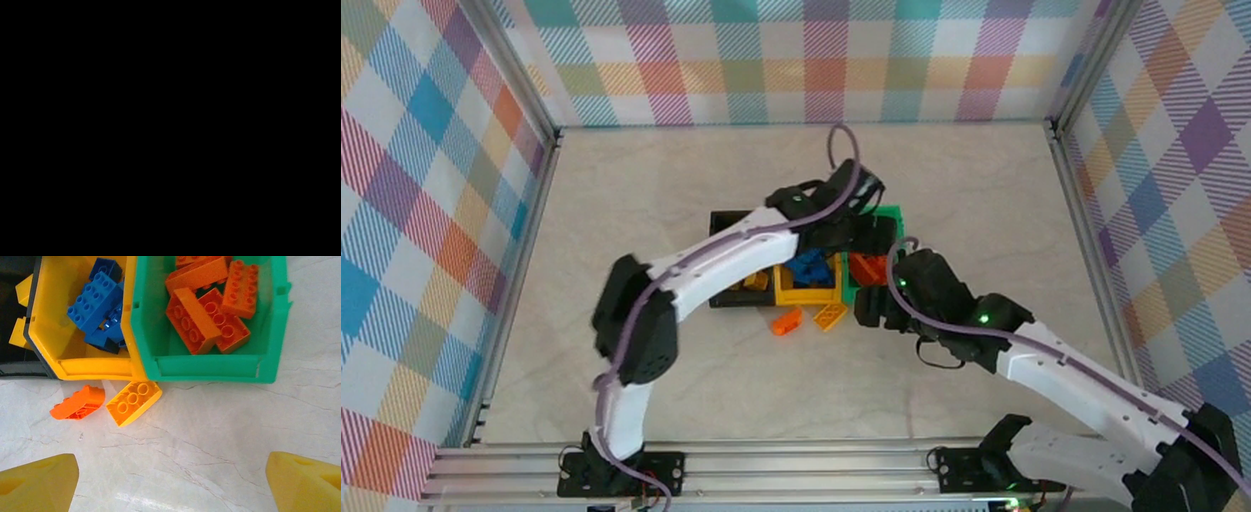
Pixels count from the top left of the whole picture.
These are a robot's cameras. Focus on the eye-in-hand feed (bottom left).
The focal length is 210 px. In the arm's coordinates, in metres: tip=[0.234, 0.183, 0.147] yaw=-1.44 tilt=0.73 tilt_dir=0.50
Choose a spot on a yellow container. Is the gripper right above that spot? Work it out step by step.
Yellow container: at (91, 368)
Where the gripper would land: (211, 444)
Offset right in the picture ≈ -0.121 m
Offset up in the picture ≈ 0.083 m
Picture right, in the arm's axes = (cos(yaw), sin(yaw)) = (cos(-1.44), sin(-1.44)) = (0.130, -0.991)
Picture up, in the arm's axes = (-sin(yaw), cos(yaw)) = (0.991, 0.130)
Move = offset right × picture right + offset up × picture up = -0.121 × (0.130, -0.991) + 0.083 × (0.991, 0.130) = (0.067, 0.131) m
New position = tip + move = (0.234, 0.183) + (0.067, 0.131) = (0.301, 0.314) m
Distance to move = √(0.067² + 0.131²) = 0.147 m
Lined up (within 0.02 m)? 0.147 ≥ 0.02, so no
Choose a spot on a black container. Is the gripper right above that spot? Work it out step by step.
Black container: at (12, 271)
Where the gripper would land: (211, 444)
Offset right in the picture ≈ -0.270 m
Offset up in the picture ≈ 0.246 m
Picture right, in the arm's axes = (cos(yaw), sin(yaw)) = (cos(-1.44), sin(-1.44)) = (0.130, -0.991)
Picture up, in the arm's axes = (-sin(yaw), cos(yaw)) = (0.991, 0.130)
Move = offset right × picture right + offset up × picture up = -0.270 × (0.130, -0.991) + 0.246 × (0.991, 0.130) = (0.209, 0.300) m
New position = tip + move = (0.234, 0.183) + (0.209, 0.300) = (0.443, 0.483) m
Distance to move = √(0.209² + 0.300²) = 0.366 m
Lined up (within 0.02 m)? 0.366 ≥ 0.02, so no
